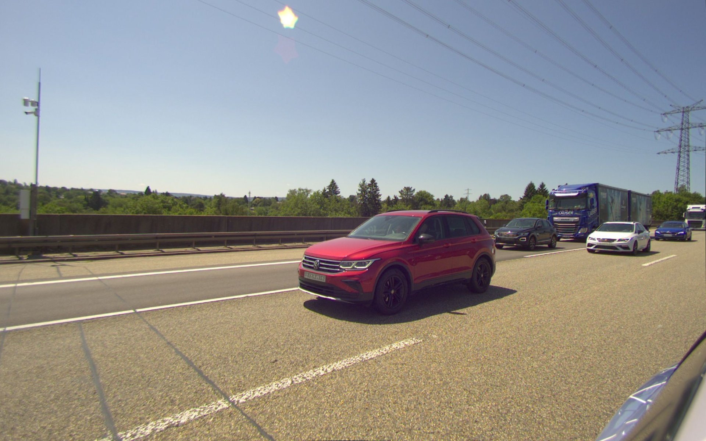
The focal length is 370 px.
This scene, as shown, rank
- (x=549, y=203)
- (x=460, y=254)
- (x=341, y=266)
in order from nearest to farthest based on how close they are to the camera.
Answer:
(x=341, y=266), (x=460, y=254), (x=549, y=203)

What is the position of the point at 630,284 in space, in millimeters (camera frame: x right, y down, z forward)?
(6419, 1504, 8314)

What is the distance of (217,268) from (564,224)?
75.7 feet

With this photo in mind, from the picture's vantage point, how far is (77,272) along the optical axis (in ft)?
30.5

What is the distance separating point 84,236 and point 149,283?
6.35m

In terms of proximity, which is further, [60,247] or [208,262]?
[60,247]

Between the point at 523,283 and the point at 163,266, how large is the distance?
967cm

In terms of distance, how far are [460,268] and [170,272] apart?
7.28 m

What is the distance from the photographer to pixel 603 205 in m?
25.2

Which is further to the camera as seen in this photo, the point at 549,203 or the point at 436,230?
the point at 549,203

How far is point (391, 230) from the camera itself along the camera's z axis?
25.9ft

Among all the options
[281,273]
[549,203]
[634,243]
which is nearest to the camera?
[281,273]

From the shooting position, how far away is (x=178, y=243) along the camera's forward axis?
15.3 m

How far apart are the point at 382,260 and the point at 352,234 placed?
1866 mm

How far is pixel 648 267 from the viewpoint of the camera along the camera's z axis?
11230 mm

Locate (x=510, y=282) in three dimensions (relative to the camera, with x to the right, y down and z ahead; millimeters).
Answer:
(3792, 1482, 8514)

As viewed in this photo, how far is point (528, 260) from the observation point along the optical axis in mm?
13092

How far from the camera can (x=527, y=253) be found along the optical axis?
15.2 m

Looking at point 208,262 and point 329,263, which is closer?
point 329,263

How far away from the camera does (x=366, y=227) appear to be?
7.36 meters

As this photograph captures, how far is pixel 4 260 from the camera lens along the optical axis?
35.6ft

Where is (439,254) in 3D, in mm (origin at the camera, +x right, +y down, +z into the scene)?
(1591, 635, 6340)

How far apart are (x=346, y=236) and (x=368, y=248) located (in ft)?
4.16
